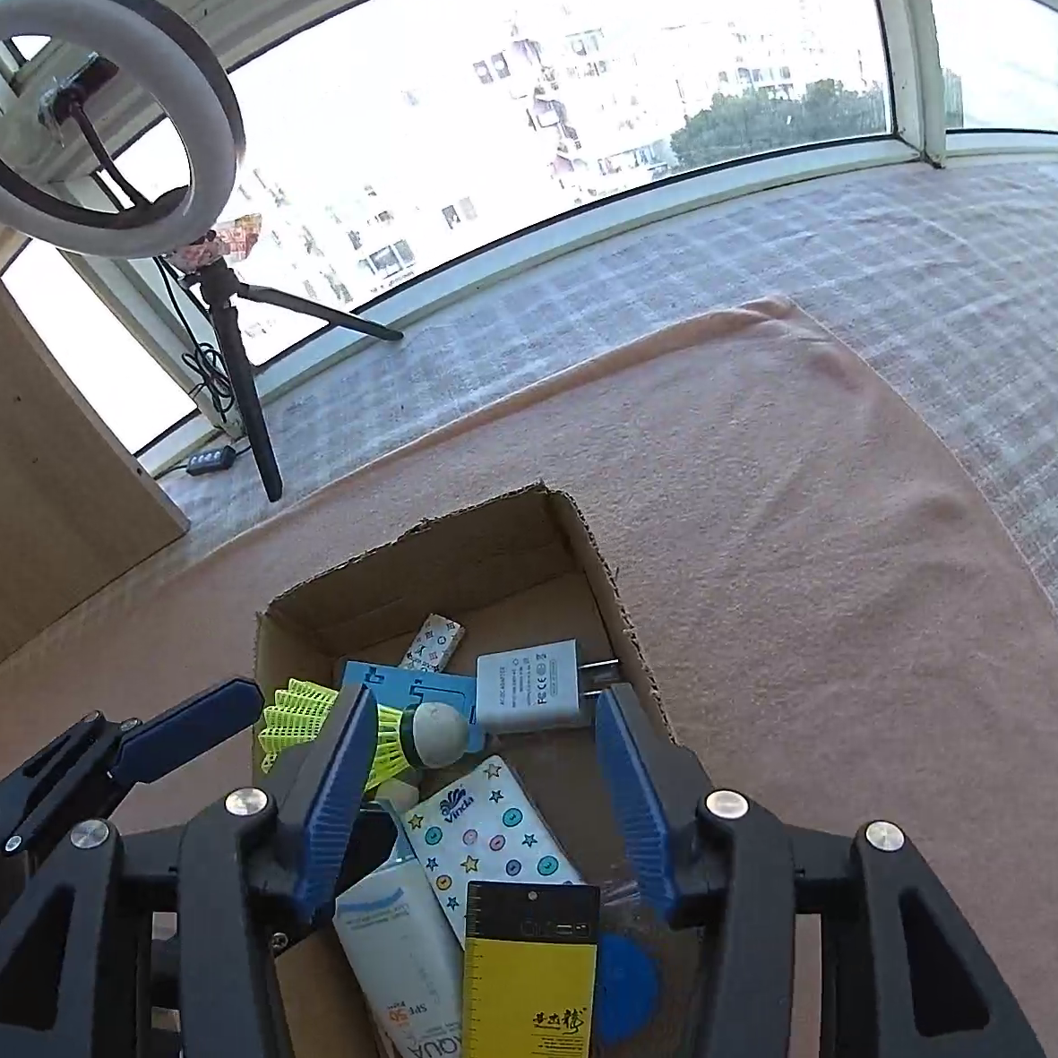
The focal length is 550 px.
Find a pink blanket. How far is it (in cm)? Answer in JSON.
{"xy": [821, 560], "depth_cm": 23.5}
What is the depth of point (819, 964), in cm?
14.4
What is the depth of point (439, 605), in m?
0.29
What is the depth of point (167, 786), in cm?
31.5
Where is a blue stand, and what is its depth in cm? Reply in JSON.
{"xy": [391, 684], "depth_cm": 26.3}
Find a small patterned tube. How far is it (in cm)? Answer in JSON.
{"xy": [432, 641], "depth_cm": 27.6}
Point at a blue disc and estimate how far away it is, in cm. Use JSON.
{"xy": [624, 976], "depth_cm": 15.8}
